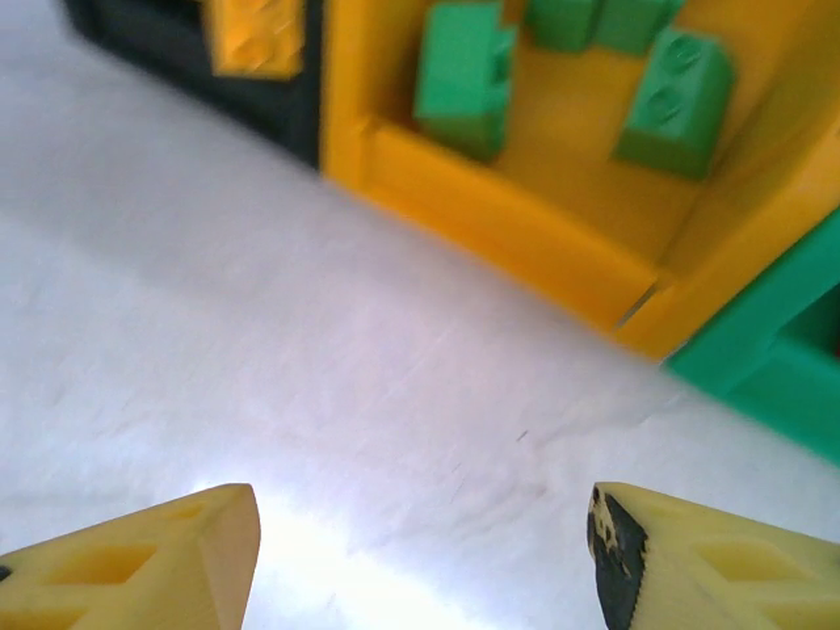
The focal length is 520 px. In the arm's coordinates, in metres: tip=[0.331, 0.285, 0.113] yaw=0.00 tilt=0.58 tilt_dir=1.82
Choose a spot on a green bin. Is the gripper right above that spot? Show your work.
Green bin: at (775, 356)
Spot straight below the gripper: (464, 438)
Error right in the picture ≈ 0.081 m
Error up in the picture ≈ 0.028 m
Picture right, in the arm's axes = (cos(yaw), sin(yaw)) = (cos(0.00), sin(0.00)) = (1.000, 0.000)
Picture up, in the arm's axes = (-sin(yaw), cos(yaw)) = (0.000, 1.000)
Move = error right × picture right + error up × picture up = 0.081 × (1.000, 0.000) + 0.028 × (0.000, 1.000) = (0.081, 0.028) m
Target = tip + move = (0.331, 0.285) + (0.081, 0.028) = (0.412, 0.313) m
Length of the move = √(0.081² + 0.028²) = 0.086 m
Lined up (within 0.02 m)? 0.086 ≥ 0.02, so no
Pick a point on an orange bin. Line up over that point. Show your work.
Orange bin: at (499, 223)
Spot straight below the gripper: (464, 438)
Error right in the picture ≈ 0.015 m
Error up in the picture ≈ 0.067 m
Picture right, in the arm's axes = (cos(yaw), sin(yaw)) = (cos(0.00), sin(0.00)) = (1.000, 0.000)
Picture up, in the arm's axes = (-sin(yaw), cos(yaw)) = (0.000, 1.000)
Move = error right × picture right + error up × picture up = 0.015 × (1.000, 0.000) + 0.067 × (0.000, 1.000) = (0.015, 0.067) m
Target = tip + move = (0.331, 0.285) + (0.015, 0.067) = (0.346, 0.352) m
Length of the move = √(0.015² + 0.067²) = 0.069 m
Lined up before moving (within 0.02 m)? 0.069 ≥ 0.02, so no
